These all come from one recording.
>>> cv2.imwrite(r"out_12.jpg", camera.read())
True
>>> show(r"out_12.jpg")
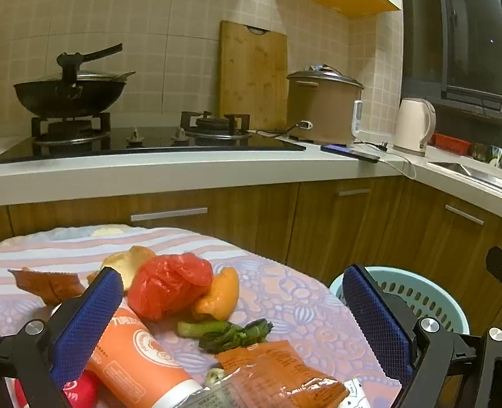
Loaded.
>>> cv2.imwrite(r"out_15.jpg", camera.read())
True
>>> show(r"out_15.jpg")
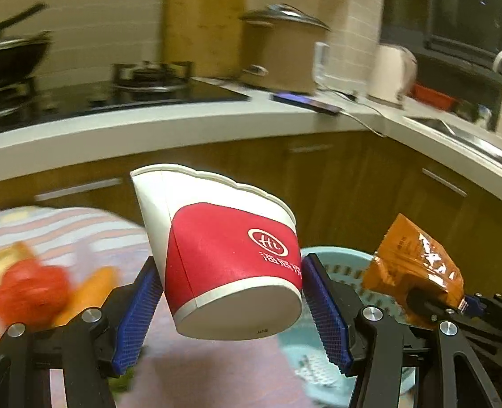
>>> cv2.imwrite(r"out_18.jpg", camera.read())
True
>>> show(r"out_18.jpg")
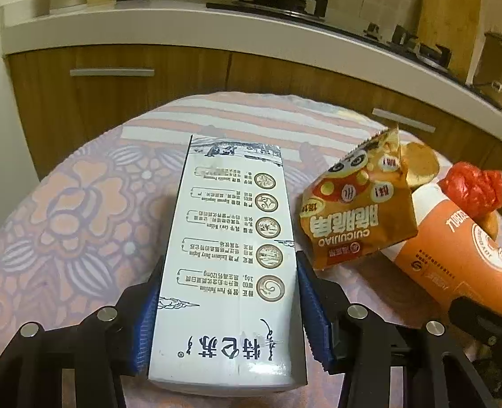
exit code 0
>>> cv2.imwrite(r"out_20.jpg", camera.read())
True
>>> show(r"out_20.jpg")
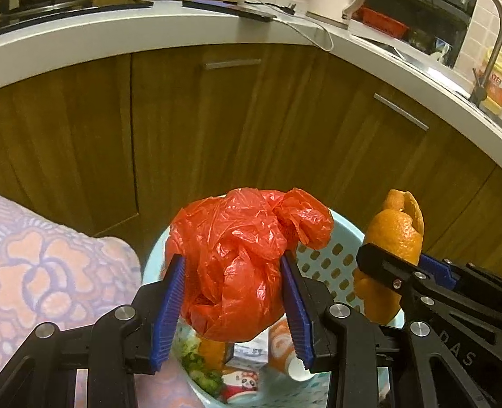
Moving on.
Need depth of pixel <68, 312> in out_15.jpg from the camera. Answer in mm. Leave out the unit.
177
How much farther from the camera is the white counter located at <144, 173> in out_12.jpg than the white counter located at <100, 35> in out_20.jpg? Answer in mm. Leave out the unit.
176
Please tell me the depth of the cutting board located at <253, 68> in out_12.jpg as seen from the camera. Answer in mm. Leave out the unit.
1008
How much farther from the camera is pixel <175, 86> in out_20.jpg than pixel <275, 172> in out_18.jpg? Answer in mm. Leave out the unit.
263
